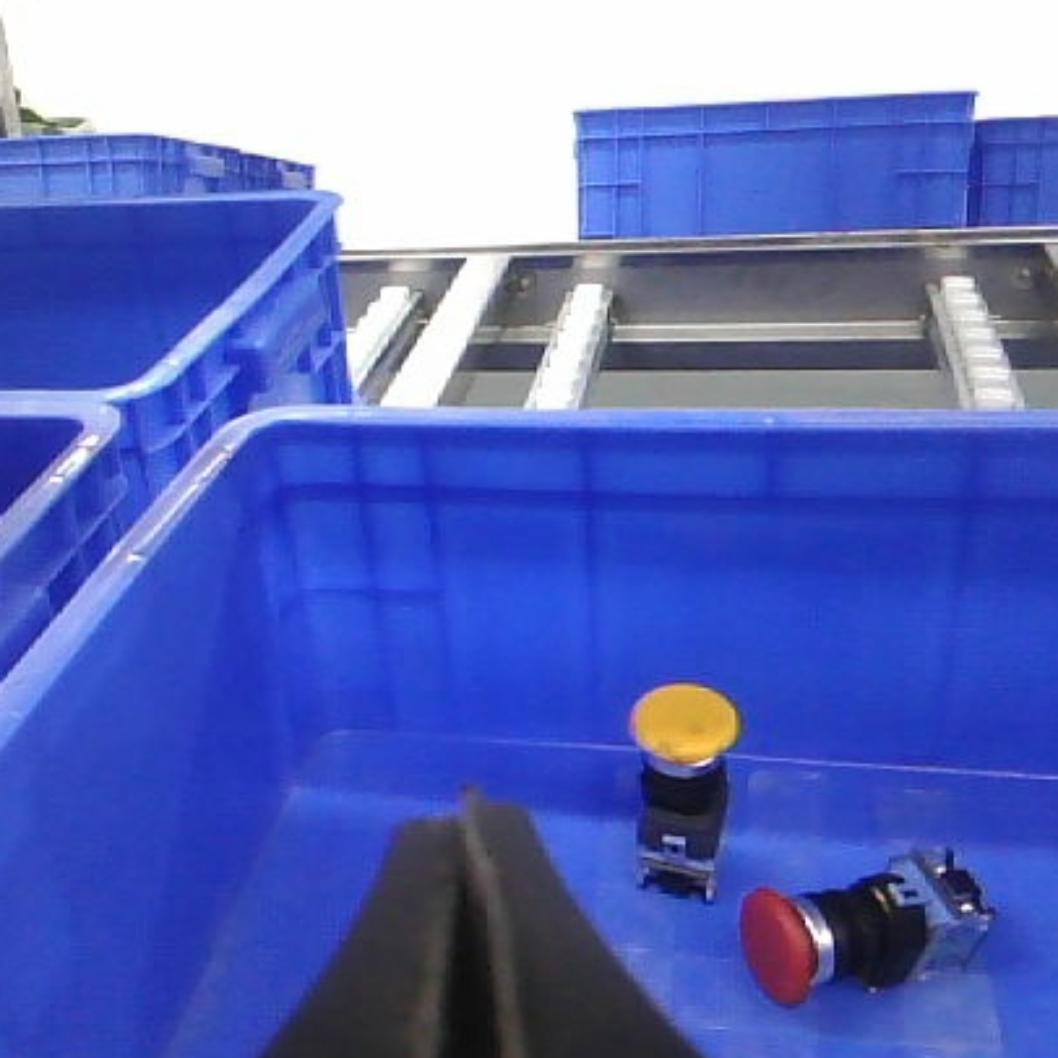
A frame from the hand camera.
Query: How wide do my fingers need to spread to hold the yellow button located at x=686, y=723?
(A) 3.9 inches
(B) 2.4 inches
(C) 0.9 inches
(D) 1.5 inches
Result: (D) 1.5 inches
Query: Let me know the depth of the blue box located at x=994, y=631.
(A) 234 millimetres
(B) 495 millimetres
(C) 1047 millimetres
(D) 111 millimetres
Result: (B) 495 millimetres
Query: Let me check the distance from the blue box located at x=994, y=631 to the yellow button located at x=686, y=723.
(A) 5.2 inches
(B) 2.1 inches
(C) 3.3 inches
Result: (A) 5.2 inches
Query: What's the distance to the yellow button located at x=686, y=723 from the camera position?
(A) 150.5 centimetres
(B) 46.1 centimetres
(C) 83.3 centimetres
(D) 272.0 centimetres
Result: (B) 46.1 centimetres
